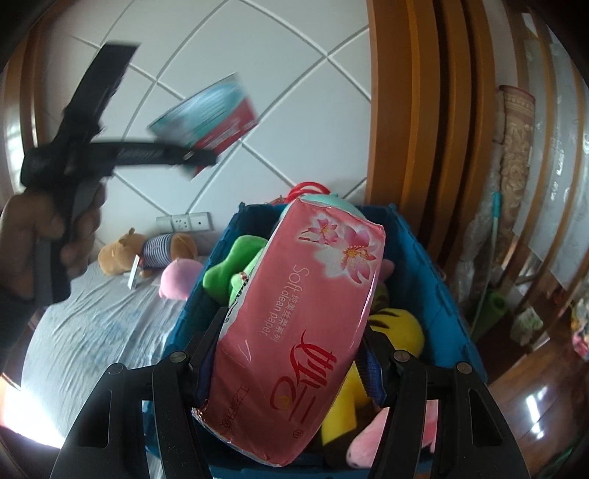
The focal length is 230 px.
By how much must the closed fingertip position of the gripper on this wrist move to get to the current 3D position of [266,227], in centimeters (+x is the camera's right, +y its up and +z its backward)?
(-6.4, 9.9, -48.7)

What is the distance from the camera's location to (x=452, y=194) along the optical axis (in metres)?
0.654

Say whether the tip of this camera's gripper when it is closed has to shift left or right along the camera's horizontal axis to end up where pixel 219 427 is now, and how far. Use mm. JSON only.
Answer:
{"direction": "left", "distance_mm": 31}

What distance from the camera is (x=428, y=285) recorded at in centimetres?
33.4

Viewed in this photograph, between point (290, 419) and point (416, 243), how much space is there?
1.390 ft

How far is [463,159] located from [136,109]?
121.2 cm

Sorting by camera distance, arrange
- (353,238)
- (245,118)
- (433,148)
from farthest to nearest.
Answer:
1. (433,148)
2. (245,118)
3. (353,238)

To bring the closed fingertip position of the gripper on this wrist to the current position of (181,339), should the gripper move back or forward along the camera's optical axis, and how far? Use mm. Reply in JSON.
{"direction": "forward", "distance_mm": 129}

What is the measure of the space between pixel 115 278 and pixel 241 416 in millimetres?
1066

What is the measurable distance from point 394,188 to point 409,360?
742 mm

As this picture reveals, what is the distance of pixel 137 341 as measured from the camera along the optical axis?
55.9cm

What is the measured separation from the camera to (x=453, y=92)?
0.445m

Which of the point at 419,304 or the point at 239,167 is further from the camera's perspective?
the point at 239,167

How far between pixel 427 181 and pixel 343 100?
1.277 ft

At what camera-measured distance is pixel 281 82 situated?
0.593 meters

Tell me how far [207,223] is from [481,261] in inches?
50.28

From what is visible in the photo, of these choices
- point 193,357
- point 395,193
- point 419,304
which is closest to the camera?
point 193,357

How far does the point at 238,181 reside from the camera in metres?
0.793

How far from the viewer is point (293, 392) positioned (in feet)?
0.260

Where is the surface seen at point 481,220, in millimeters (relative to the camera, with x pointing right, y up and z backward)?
(804, 128, -694)

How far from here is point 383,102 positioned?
1.740 ft

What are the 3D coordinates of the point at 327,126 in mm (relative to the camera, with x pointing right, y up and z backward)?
(127, 422, -685)

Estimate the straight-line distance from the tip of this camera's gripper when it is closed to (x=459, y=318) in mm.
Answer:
278

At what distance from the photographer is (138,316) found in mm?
644

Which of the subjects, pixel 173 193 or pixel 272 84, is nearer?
pixel 272 84

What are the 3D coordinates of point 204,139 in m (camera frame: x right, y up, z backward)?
(-0.074, 0.097, -0.170)

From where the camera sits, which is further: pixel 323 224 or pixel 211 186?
pixel 211 186
